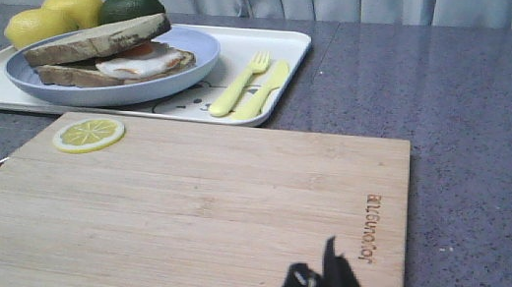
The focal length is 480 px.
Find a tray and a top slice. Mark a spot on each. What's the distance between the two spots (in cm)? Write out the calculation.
Tray: pixel (240, 43), depth ≈ 66.7 cm
Top slice: pixel (107, 39), depth ≈ 49.3 cm
Gap in the image plane ≈ 11.6 cm
Depth gap = 66.7 - 49.3 = 17.4 cm
Straight-line distance = √(gap in the image plane² + depth gap²) = √(11.6² + 17.4²) = 20.9 cm
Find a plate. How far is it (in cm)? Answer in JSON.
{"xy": [190, 39], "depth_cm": 62.3}
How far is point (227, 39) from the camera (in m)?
0.678
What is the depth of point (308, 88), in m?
0.551
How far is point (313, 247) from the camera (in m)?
0.313
